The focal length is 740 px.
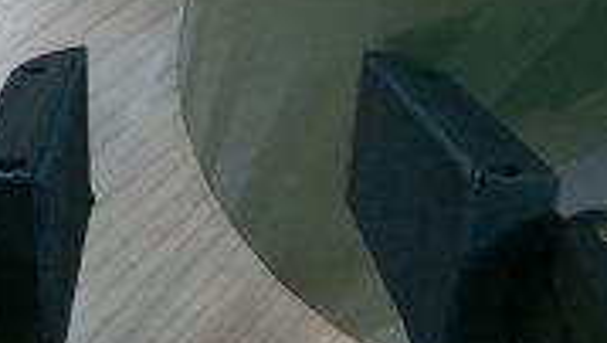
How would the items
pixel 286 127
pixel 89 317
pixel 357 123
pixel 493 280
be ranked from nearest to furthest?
pixel 493 280, pixel 357 123, pixel 286 127, pixel 89 317

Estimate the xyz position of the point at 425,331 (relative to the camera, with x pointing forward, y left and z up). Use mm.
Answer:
(88, -13, -17)

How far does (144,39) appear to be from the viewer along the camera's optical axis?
198 millimetres

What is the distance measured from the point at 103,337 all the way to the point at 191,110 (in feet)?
0.185

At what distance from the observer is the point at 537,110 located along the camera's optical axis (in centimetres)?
9.6

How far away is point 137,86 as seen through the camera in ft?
0.624

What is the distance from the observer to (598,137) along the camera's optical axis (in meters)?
0.096

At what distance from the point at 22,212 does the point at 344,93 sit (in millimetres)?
56

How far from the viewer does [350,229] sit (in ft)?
0.467

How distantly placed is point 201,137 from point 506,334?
0.105 m

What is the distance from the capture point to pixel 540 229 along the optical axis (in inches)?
3.15

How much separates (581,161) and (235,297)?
9.4 cm

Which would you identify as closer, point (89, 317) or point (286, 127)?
point (286, 127)

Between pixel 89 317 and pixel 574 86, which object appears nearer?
pixel 574 86

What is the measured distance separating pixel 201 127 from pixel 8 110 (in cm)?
8.8

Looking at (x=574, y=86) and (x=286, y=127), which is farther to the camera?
(x=286, y=127)

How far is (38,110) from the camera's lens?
0.086 meters

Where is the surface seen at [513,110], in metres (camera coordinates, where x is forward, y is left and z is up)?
(0.098, -0.025, 0.008)

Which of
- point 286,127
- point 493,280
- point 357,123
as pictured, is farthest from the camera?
point 286,127

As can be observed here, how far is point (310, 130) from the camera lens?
0.419 ft

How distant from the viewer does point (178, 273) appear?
17.1 centimetres

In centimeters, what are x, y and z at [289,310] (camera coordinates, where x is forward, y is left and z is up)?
(17.6, 0.4, -3.2)
